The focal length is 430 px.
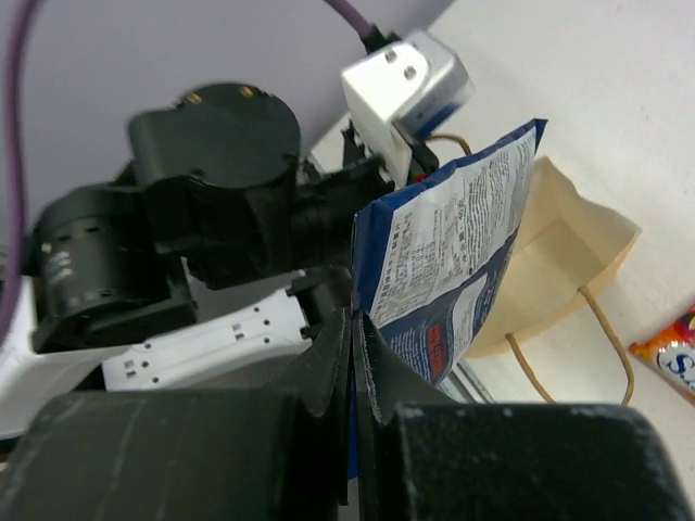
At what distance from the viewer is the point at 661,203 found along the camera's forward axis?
438 mm

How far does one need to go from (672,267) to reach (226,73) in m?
0.54

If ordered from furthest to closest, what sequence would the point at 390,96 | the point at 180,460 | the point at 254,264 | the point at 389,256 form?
the point at 254,264 > the point at 390,96 > the point at 389,256 > the point at 180,460

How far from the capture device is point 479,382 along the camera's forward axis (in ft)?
1.64

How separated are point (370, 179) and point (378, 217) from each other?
127 mm

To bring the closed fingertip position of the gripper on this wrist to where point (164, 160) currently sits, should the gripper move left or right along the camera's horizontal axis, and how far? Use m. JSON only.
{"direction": "left", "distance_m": 0.073}

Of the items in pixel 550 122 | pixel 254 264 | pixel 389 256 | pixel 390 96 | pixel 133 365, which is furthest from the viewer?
pixel 550 122

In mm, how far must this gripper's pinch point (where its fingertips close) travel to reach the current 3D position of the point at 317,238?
103

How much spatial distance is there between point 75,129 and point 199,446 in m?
0.56

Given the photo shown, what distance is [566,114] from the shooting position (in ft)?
1.62

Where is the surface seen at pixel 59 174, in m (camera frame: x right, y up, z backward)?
(-0.354, 0.111, -0.503)

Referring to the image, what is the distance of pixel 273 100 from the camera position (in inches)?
7.28

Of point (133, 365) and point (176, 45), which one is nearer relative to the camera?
point (133, 365)

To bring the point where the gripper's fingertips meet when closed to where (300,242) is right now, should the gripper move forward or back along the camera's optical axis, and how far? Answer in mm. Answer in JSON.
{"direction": "forward", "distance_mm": 90}

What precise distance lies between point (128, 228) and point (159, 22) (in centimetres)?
32.2

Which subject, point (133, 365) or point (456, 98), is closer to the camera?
point (456, 98)

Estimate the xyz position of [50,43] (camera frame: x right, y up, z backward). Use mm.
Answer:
(-290, 212, -400)

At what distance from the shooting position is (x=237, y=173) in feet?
0.56

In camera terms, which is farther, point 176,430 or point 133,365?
point 133,365

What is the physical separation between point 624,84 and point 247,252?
0.47m

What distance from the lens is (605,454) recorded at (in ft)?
0.10

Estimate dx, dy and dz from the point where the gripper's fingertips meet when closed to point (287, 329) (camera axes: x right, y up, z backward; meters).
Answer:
(-0.068, -0.044, -0.279)

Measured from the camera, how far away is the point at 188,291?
0.752 ft

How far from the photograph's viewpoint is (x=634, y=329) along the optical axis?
43.4 cm

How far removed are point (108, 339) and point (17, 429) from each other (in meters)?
0.18

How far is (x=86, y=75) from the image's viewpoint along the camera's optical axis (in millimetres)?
436

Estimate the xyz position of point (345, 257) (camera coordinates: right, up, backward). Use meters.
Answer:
(-0.007, 0.006, -0.269)
